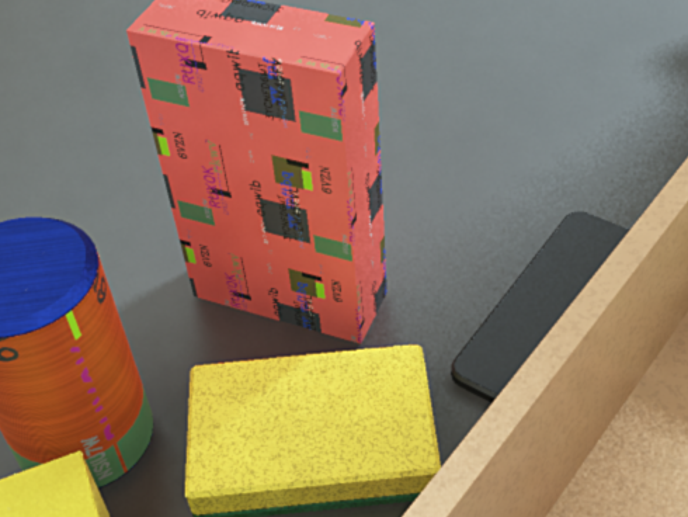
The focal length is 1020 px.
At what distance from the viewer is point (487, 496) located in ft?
1.174

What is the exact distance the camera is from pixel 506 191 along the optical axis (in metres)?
0.606

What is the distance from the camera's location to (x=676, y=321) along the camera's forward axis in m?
0.513

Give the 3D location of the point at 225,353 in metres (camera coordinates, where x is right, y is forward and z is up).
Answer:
(-0.062, 0.534, -0.049)

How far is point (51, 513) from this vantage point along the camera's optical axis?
41.3 cm

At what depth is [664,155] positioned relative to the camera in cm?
62.0

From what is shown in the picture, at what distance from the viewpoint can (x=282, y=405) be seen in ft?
1.571

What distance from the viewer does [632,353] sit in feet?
1.504

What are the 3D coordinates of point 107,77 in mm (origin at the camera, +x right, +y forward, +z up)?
(-163, 709, 124)

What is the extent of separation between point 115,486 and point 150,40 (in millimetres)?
206

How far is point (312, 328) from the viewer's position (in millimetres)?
539

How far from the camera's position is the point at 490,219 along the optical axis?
0.590m

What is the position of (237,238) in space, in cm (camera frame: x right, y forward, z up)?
(-5.3, 51.0, 1.0)
